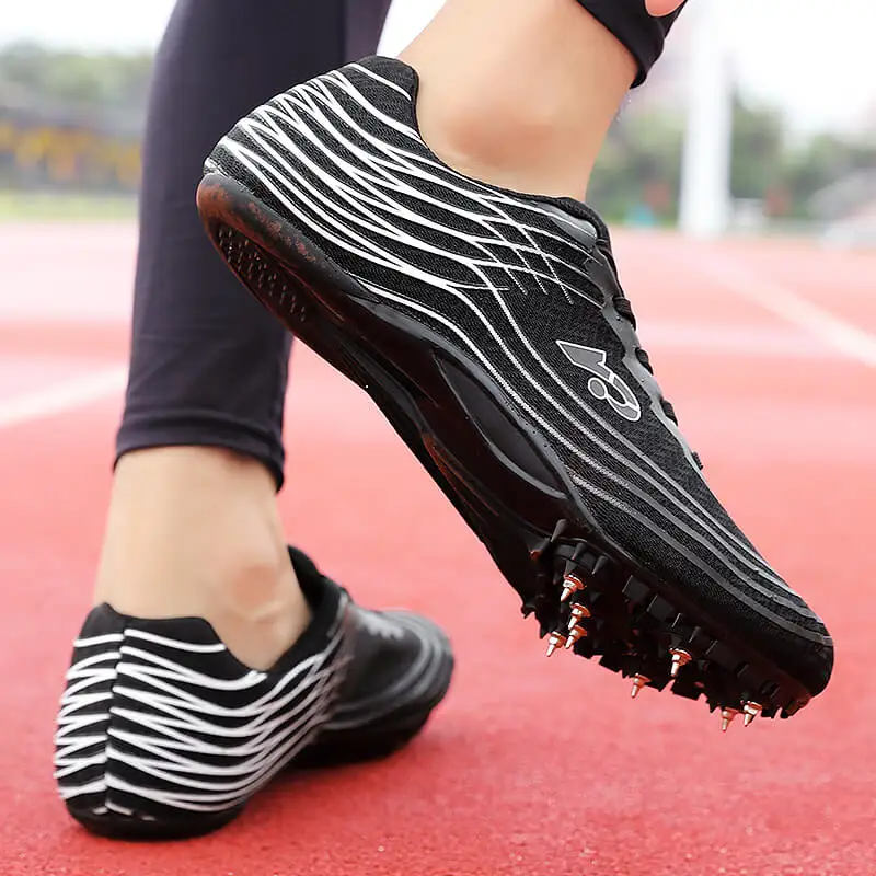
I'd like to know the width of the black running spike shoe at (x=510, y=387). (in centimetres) 8.4 centimetres.
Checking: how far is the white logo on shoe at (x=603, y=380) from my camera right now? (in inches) 26.5 inches.
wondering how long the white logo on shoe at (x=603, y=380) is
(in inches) 1.4 inches.
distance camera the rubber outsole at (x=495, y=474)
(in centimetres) 64.7 centimetres.
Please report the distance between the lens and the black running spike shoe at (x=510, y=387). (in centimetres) 65.9 centimetres.
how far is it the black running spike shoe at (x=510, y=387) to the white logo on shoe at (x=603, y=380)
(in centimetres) 3.4 centimetres.
